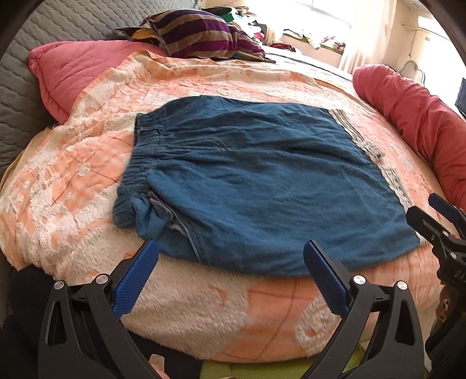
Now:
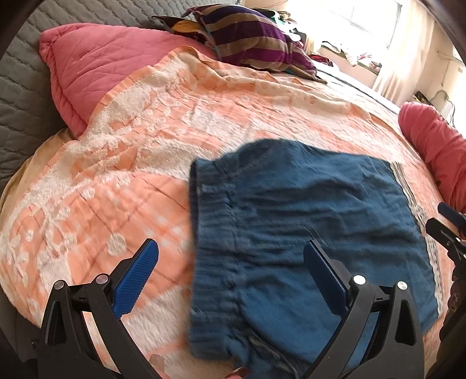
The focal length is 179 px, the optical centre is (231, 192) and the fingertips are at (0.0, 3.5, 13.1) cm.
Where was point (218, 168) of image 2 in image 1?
[151, 116]
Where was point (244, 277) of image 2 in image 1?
[154, 164]
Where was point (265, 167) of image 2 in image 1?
[187, 113]
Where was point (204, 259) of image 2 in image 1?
[133, 161]
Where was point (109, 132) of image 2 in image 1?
[85, 116]
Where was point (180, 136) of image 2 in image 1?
[134, 109]
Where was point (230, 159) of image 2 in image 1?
[160, 110]
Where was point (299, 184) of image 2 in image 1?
[209, 117]
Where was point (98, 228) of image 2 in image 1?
[74, 165]
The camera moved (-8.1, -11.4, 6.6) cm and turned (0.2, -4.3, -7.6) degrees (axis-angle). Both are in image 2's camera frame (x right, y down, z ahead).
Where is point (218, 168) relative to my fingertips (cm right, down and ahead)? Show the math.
Same point in image 1: (151, 116)
Lens distortion: too large to triangulate
Depth ≈ 20.3 cm
Right of the camera = (x − centre x) × depth / focal length = (218 − 231) × 20.3 / 179 = -1.5 cm
Down from the camera = (y − centre y) × depth / focal length = (168 − 192) × 20.3 / 179 = -2.7 cm
From the fingertips = (right, down, depth) − fingertips = (-1.5, -2.7, 20.3) − (0.0, 3.5, 13.1) = (-1.5, -6.2, 7.2) cm
If I closed now, would that point be between the fingertips? no
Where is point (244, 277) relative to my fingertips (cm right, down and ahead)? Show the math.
Same point in image 1: (154, 164)
Lens distortion: too large to triangulate
Depth ≈ 13.7 cm
Right of the camera ≈ 1.1 cm
Down from the camera ≈ 7.1 cm
From the fingertips = (right, down, depth) − fingertips = (1.1, 7.1, 13.7) − (0.0, 3.5, 13.1) = (1.1, 3.6, 0.6) cm
If I closed now, would that point be between the fingertips? no
